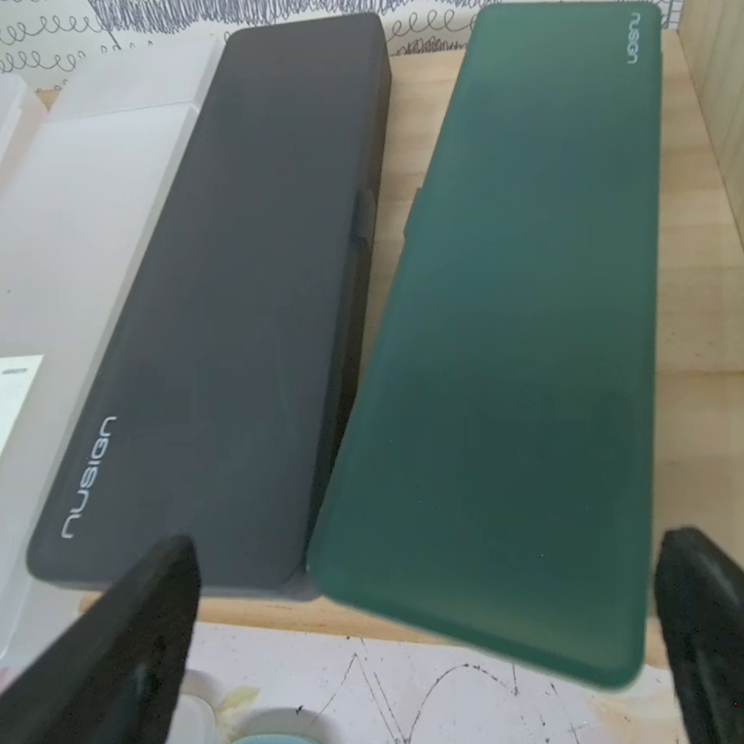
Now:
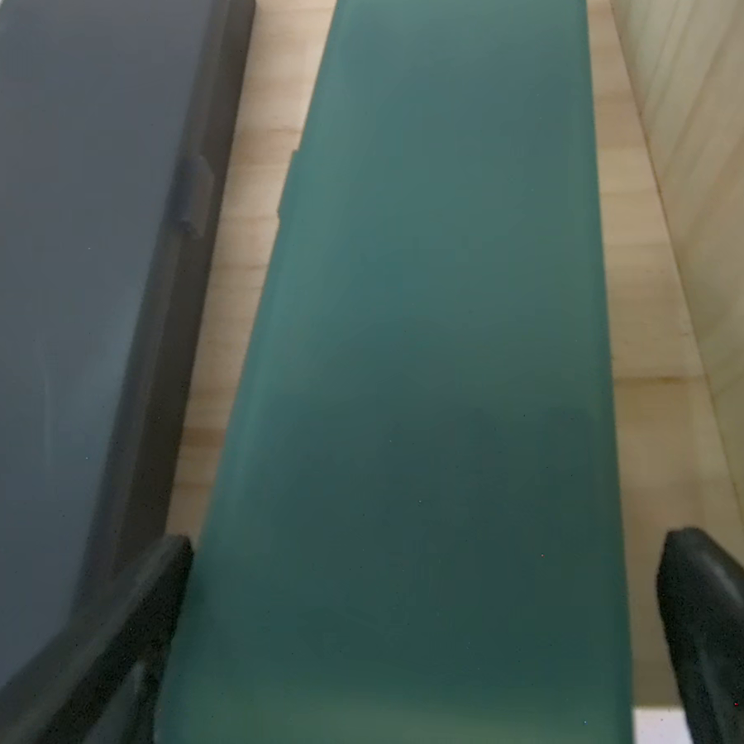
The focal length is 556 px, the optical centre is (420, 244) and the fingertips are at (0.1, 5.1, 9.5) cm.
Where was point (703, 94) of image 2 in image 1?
out of view
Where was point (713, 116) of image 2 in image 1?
out of view
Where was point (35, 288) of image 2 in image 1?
[259, 280]
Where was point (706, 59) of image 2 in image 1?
out of view
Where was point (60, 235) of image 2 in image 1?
[273, 244]
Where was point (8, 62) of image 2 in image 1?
[223, 123]
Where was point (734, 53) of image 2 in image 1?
out of view
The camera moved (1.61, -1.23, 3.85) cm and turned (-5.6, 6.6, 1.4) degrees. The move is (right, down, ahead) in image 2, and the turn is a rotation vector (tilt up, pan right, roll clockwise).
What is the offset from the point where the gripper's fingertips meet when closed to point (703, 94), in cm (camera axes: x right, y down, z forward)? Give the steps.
Match in image 1: out of view, so can't triangulate
Depth ≈ 11.7 cm
Right of the camera ≈ 6.0 cm
Down from the camera ≈ -2.9 cm
Offset = (right, down, depth) − fingertips = (6.0, -2.9, 11.7) − (0.1, 5.1, 9.5) = (5.9, -8.0, 2.2) cm
Between the fingers? no
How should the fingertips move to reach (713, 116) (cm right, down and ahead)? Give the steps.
Match in image 1: out of view, so can't triangulate
Depth ≈ 11.3 cm
Right of the camera ≈ 6.0 cm
Down from the camera ≈ -2.4 cm
Offset = (right, down, depth) − fingertips = (6.0, -2.4, 11.3) − (0.1, 5.1, 9.5) = (5.9, -7.5, 1.8) cm
Between the fingers? no
